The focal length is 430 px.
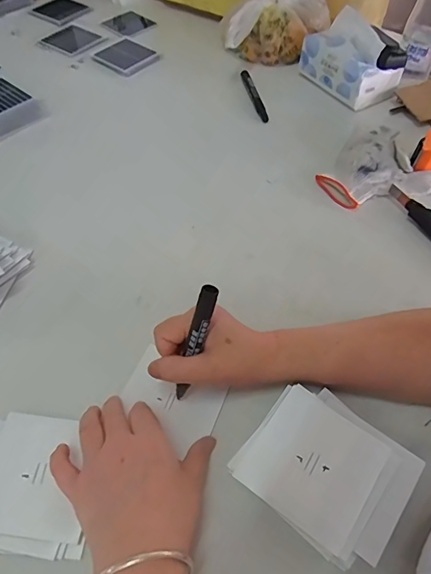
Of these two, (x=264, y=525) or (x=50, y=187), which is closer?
(x=264, y=525)

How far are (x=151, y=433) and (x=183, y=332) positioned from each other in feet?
0.274

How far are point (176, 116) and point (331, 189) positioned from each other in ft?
0.919

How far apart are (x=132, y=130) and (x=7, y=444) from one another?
49.6 centimetres

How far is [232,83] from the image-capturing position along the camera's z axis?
711mm

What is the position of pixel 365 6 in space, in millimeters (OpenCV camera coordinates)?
(261, -487, 741)

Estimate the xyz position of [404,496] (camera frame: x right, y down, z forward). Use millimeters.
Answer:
(145, 160, 324)

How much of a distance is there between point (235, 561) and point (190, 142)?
57.3 cm

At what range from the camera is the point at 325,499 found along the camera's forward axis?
315 millimetres

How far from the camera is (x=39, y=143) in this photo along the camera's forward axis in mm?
685

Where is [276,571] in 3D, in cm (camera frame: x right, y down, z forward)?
(4.6, 21.2, 32.0)

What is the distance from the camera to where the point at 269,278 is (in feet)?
1.599

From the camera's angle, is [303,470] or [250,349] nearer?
[303,470]

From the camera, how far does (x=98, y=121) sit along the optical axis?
681 millimetres

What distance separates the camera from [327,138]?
2.008 ft

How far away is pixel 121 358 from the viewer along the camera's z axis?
0.443m

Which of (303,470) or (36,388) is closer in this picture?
(303,470)

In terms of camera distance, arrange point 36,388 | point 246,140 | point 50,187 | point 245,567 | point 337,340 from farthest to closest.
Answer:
point 50,187
point 246,140
point 36,388
point 337,340
point 245,567

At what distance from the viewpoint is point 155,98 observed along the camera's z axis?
66.6cm

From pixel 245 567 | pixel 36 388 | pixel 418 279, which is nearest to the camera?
pixel 245 567

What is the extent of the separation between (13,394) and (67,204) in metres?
0.402

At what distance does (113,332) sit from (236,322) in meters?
0.144

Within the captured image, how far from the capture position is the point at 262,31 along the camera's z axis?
2.311 feet
